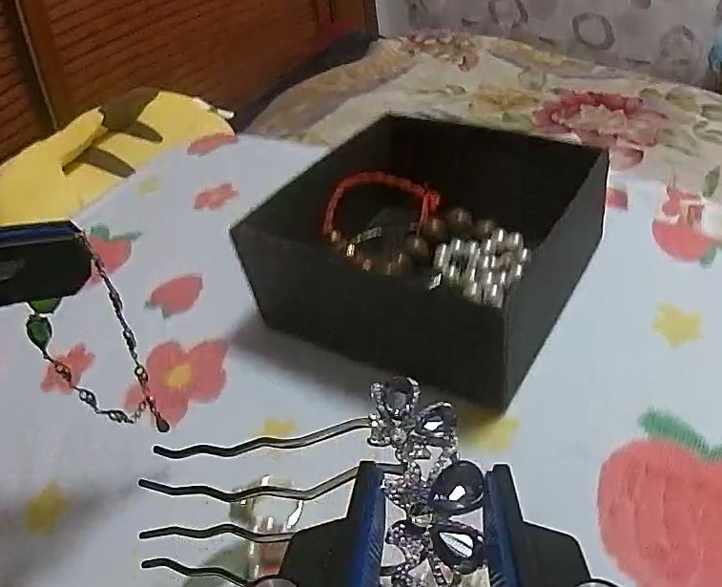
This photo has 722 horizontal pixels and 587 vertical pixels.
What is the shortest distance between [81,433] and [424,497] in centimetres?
20.2

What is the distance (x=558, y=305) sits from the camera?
24.6 centimetres

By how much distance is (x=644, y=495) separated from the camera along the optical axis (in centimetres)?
17.9

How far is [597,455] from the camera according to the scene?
197 mm

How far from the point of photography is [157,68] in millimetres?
999

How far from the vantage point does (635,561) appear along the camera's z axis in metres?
0.161

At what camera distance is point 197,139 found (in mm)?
504

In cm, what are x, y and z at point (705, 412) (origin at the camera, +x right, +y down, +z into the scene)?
(13.5, 4.6, 19.9)

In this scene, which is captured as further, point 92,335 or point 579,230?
point 92,335

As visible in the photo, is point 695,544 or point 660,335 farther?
point 660,335

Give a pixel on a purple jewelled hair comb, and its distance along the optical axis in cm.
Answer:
[438, 507], 11.4 cm

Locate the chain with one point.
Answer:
(129, 343)

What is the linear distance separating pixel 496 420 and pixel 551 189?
128 mm

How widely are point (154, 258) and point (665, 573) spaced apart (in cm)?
32.7

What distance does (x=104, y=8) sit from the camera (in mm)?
861

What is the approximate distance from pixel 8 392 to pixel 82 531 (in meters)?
0.122

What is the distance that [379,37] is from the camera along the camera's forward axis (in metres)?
1.377

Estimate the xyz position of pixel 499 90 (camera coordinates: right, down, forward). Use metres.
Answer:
(0.292, -0.450, 1.211)

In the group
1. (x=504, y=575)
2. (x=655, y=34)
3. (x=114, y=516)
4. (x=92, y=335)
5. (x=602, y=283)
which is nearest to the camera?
(x=504, y=575)
